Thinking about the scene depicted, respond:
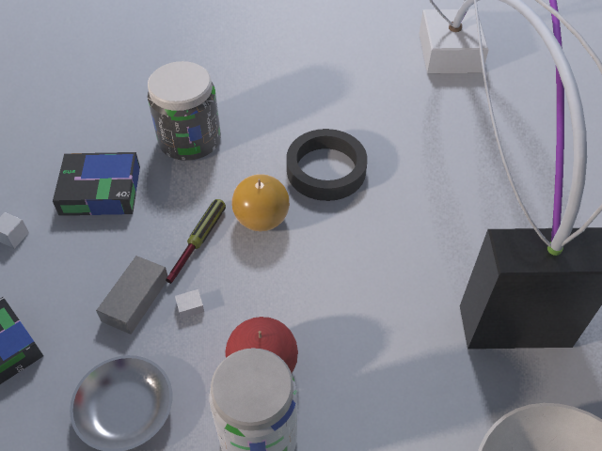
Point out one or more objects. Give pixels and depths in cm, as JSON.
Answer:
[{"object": "jar", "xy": [184, 110], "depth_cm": 81.3}]

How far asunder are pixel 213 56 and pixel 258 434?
24.71 inches

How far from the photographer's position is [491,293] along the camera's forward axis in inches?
24.73

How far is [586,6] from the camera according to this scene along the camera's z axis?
108.8 centimetres

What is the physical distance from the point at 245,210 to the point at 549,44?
36.0cm

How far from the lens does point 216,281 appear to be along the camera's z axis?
0.770 metres

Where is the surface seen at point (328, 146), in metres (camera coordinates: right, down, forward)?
(0.036, -0.104, 0.891)

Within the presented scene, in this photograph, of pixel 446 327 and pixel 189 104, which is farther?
pixel 189 104

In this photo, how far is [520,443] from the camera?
0.646 meters

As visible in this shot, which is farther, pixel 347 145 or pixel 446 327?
pixel 347 145

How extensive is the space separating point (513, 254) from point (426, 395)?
0.573 feet

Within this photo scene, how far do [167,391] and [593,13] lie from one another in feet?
2.872

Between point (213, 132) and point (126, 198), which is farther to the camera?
point (213, 132)

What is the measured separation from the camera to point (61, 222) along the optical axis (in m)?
0.821

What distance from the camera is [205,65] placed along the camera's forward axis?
998 mm

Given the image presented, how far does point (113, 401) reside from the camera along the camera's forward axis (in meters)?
0.678

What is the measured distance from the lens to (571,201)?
22.86 inches

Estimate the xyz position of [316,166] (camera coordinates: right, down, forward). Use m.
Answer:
(0.020, -0.076, 0.876)
